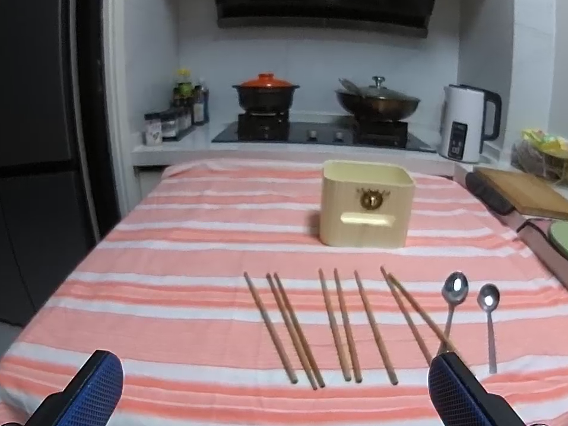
Tell me if the cream utensil box would slide into a 75 millimetres opening without touching the sides. Answer: No
Depth comparison between the cream utensil box and the fridge: which is farther? Answer in a sentence. Answer: The fridge is further.
